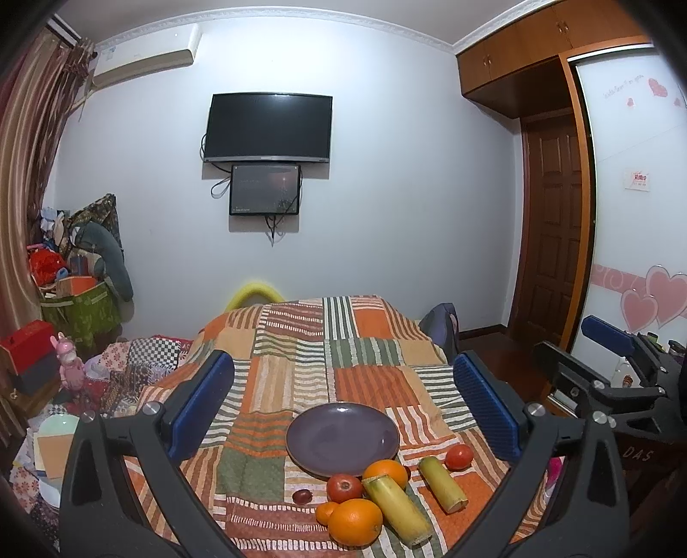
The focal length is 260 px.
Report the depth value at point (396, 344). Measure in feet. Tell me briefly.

Point (396, 344) appears at a camera distance of 2.5 feet.

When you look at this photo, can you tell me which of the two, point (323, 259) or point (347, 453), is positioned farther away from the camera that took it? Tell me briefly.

Of point (323, 259) and point (347, 453), the more distant from the viewpoint is point (323, 259).

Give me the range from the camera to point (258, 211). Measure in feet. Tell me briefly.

In camera coordinates, point (258, 211) has a depth of 4.5 feet.

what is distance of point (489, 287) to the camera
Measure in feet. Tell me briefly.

Along the camera's viewing axis, point (489, 287) is 6.7 feet out.

